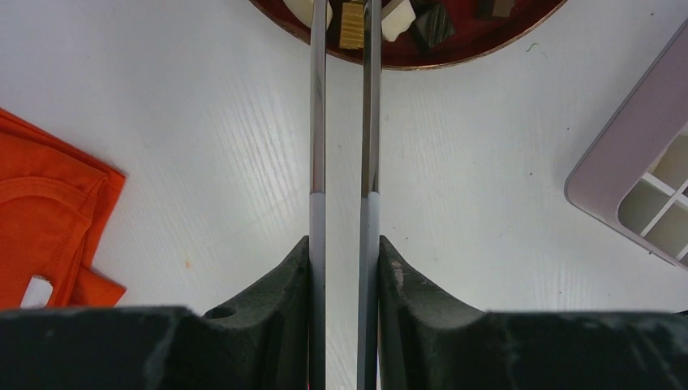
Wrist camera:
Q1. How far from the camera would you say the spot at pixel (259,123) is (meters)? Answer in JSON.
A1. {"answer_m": 0.270}

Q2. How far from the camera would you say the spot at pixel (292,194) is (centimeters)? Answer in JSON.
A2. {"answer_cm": 29.1}

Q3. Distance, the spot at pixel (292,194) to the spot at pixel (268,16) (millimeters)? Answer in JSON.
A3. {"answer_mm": 132}

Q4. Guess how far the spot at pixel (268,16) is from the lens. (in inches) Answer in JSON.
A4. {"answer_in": 8.7}

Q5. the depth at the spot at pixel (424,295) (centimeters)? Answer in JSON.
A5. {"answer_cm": 8.4}

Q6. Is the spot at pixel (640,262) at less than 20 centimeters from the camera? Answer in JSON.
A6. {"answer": false}

